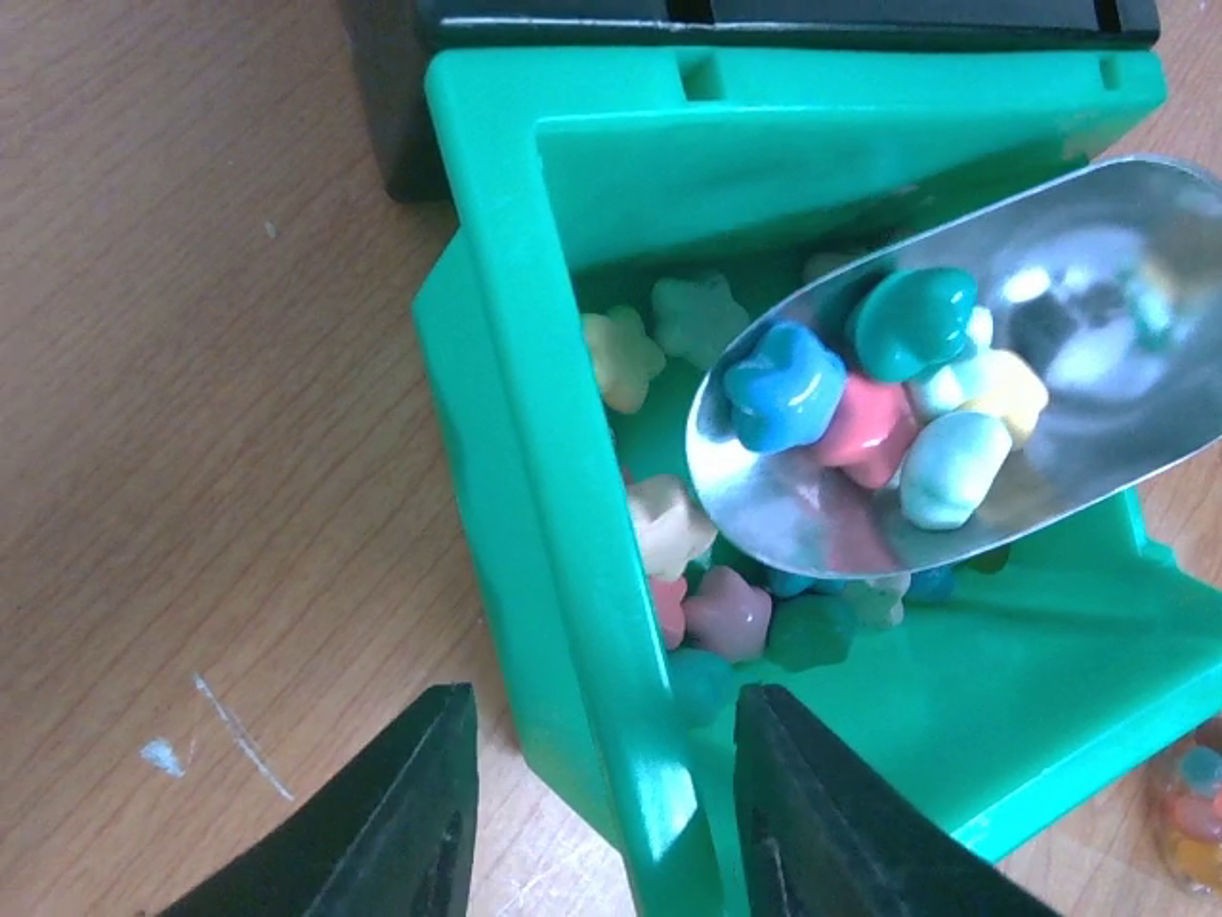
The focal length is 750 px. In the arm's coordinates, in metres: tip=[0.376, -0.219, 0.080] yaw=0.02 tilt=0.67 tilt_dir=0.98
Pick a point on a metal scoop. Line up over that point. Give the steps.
Metal scoop: at (1096, 266)
Where the gripper would land: (609, 731)
Offset right in the image: about 0.107 m
Offset up in the image: about 0.079 m
Image right, in the arm's axes = (cos(yaw), sin(yaw)) = (cos(0.02), sin(0.02)) = (1.000, 0.020)
Image up, in the arm's axes = (-sin(yaw), cos(yaw)) = (-0.020, 1.000)
Move = offset right * image right + offset up * image up = 0.107 * (1.000, 0.020) + 0.079 * (-0.020, 1.000) = (0.105, 0.081) m
New position = tip + move = (0.376, -0.219) + (0.105, 0.081) = (0.481, -0.138) m
Distance to move = sqrt(0.105^2 + 0.081^2) = 0.133 m
Already lined up (within 0.02 m)? 0.133 >= 0.02, so no
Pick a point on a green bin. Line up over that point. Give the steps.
Green bin: at (608, 170)
Where the gripper would land: (609, 731)
Offset right in the image: about 0.000 m
Offset up in the image: about 0.076 m
Image right, in the arm's axes = (cos(yaw), sin(yaw)) = (cos(0.02), sin(0.02)) = (1.000, 0.020)
Image up, in the arm's axes = (-sin(yaw), cos(yaw)) = (-0.020, 1.000)
Move = offset right * image right + offset up * image up = 0.000 * (1.000, 0.020) + 0.076 * (-0.020, 1.000) = (-0.002, 0.076) m
New position = tip + move = (0.376, -0.219) + (-0.002, 0.076) = (0.374, -0.143) m
Distance to move = sqrt((-0.002)^2 + 0.076^2) = 0.076 m
Already lined up (within 0.02 m)? 0.076 >= 0.02, so no
